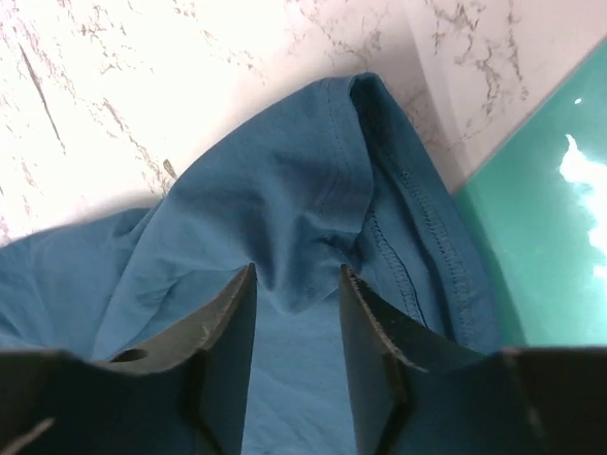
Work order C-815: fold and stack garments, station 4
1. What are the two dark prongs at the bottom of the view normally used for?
They are gripper fingers, used for grasping and picking things up.
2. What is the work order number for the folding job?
The work order number is C-815.
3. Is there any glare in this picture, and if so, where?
Yes, at the right edge
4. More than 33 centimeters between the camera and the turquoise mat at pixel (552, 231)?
No
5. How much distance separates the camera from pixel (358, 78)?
The estimated depth of pixel (358, 78) from the camera is 16.4 centimeters.
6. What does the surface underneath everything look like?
It is a pale, whitish surface with brownish speckles and veins, rather like marble.
